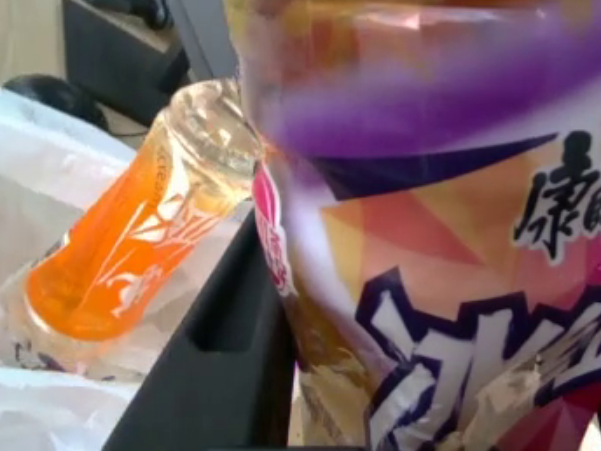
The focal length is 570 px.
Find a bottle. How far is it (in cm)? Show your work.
Location: (98, 278)
Edges: (112, 186), (191, 250)
Size in pixels = √((191 − 112)² + (250 − 186)²) = 102 px
Actual size ≈ 5.5 cm
Depth = focal length × actual size ÷ size in pixels = 570 × 5.5 ÷ 102 = 30.7 cm
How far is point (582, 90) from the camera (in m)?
0.058
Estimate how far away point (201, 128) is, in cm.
28.9
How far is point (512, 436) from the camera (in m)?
0.083
